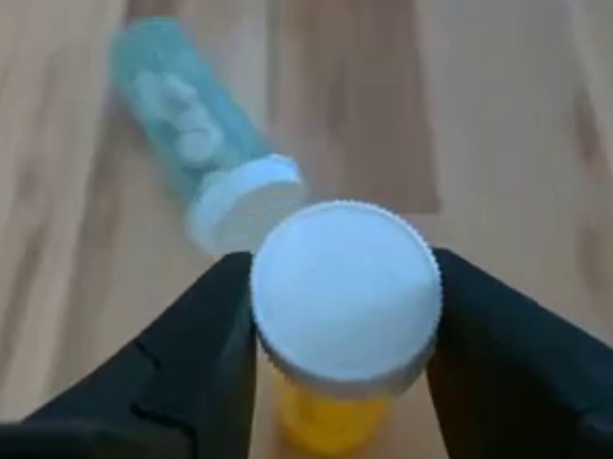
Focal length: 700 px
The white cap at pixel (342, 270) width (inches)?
1 inch.
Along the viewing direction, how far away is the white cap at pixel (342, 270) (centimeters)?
9 centimeters.
